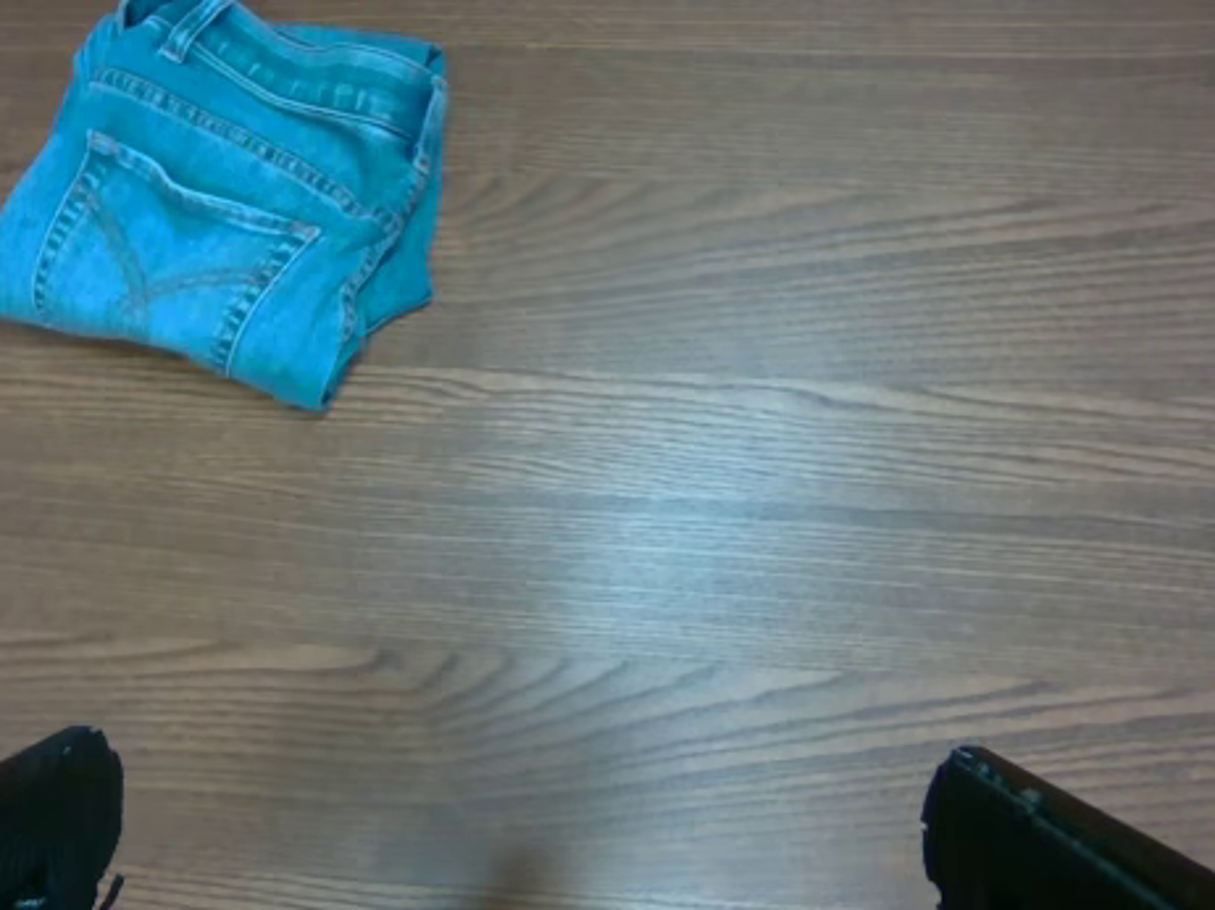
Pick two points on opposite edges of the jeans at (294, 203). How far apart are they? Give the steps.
Physical size: about 21.2 cm
Opposite edges: (53, 130), (430, 245)
Apparent size = sqrt((430 - 53)^2 + (245 - 130)^2) = 394 px
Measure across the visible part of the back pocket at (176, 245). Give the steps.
Physical size: about 8.7 cm
Opposite edges: (134, 341), (200, 192)
Apparent size = sqrt((200 - 134)^2 + (341 - 192)^2) = 163 px
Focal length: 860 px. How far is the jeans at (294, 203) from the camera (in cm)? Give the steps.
Depth = focal length * physical size / apparent size = 860 * 21.2 / 394 = 46.3 cm
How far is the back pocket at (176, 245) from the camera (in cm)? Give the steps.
Depth = focal length * physical size / apparent size = 860 * 8.7 / 163 = 45.9 cm
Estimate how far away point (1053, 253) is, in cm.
50.4
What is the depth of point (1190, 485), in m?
0.479
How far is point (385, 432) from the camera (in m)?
0.492
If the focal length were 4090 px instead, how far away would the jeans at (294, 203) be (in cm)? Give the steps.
Depth = focal length * physical size / apparent size = 4090 * 21.2 / 394 = 220.1 cm
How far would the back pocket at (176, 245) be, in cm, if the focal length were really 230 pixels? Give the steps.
Depth = focal length * physical size / apparent size = 230 * 8.7 / 163 = 12.3 cm
